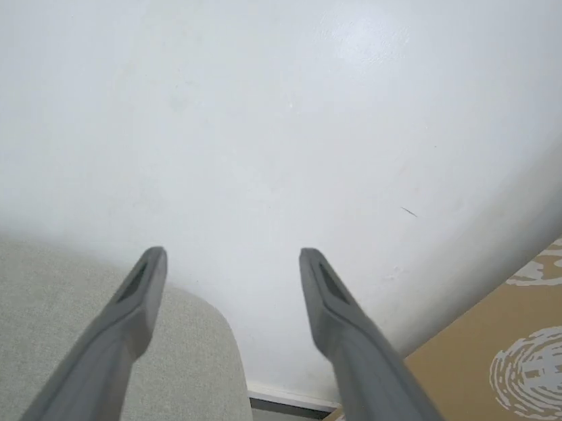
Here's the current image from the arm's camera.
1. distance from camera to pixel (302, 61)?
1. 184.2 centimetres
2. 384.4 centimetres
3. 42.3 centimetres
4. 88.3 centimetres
3.
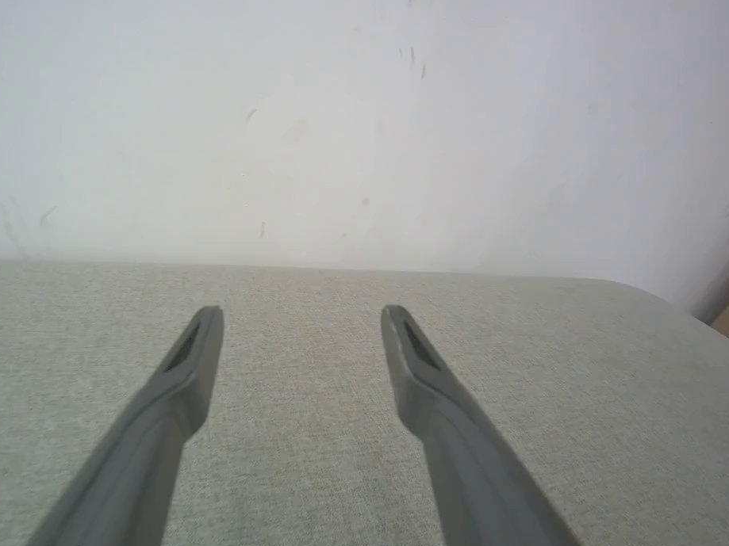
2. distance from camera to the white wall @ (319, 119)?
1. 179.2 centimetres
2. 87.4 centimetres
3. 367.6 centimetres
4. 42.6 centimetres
4.
